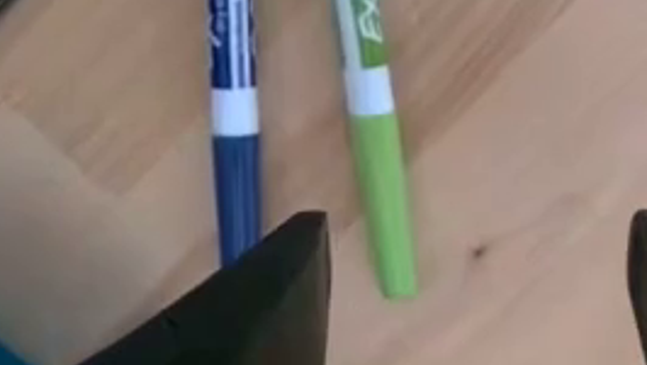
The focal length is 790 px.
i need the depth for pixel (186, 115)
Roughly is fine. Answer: 202 millimeters
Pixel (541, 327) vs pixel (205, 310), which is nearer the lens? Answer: Pixel (205, 310)
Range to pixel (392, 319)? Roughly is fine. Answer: 213 millimeters
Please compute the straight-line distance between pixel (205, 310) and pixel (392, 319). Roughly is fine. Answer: 141 millimeters
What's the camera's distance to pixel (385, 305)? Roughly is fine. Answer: 212 millimeters
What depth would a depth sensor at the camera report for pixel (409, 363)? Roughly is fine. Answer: 215 millimeters
